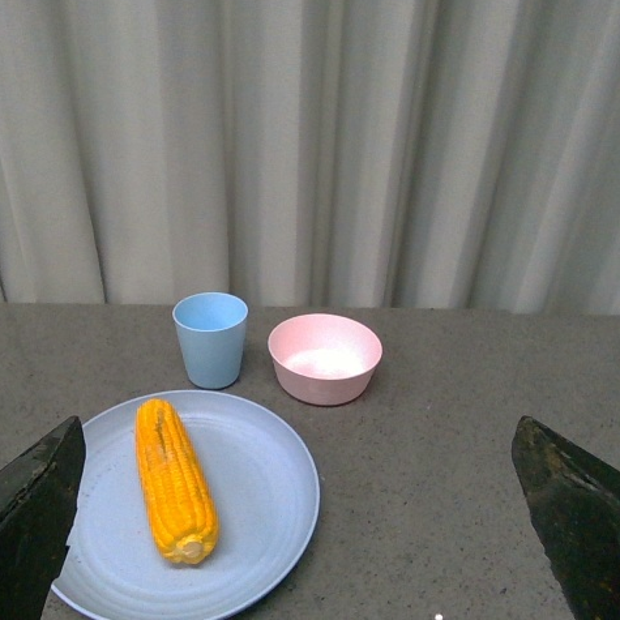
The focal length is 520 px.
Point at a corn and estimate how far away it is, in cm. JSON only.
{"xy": [183, 518], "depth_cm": 35.7}
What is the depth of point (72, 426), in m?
0.093
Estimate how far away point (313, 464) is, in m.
0.430
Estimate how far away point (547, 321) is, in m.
0.682
